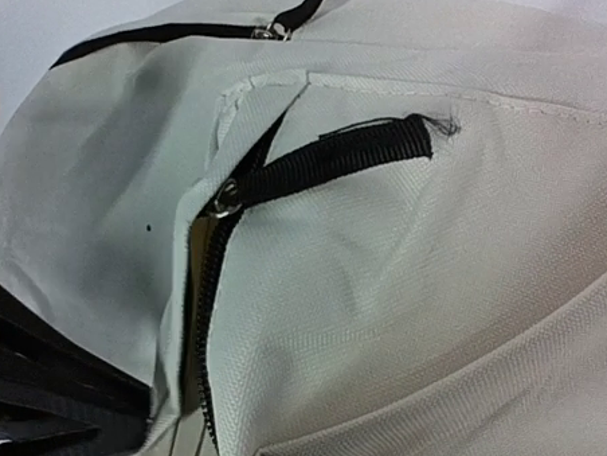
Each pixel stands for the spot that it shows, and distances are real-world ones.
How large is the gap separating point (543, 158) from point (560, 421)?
0.09 meters

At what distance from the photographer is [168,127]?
20.5 centimetres

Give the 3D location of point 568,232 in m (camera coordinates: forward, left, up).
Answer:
(0.139, -0.089, 0.000)

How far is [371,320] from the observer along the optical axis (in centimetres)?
14.3

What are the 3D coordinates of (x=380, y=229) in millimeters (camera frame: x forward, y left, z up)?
(152, -26, 0)

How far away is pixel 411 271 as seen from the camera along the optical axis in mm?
146

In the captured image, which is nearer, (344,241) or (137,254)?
(344,241)

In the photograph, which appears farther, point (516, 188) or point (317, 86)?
point (317, 86)

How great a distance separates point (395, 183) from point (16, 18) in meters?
0.40

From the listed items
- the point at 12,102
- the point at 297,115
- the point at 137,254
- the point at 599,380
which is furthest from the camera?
the point at 12,102

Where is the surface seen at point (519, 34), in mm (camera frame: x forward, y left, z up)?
(167, -90, 80)

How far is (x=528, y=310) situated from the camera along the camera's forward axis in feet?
0.45

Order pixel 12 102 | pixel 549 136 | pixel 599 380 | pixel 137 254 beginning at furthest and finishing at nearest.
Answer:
1. pixel 12 102
2. pixel 137 254
3. pixel 549 136
4. pixel 599 380

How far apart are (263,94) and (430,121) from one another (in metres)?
0.07

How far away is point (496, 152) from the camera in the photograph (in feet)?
0.50

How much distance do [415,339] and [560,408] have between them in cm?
5.5

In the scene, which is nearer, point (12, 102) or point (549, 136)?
point (549, 136)

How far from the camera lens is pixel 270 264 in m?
0.15

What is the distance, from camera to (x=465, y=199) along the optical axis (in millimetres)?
149

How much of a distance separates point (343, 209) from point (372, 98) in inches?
1.76

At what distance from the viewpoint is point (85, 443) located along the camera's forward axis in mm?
124

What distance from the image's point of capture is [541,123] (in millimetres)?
149

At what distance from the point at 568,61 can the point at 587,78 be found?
11 millimetres
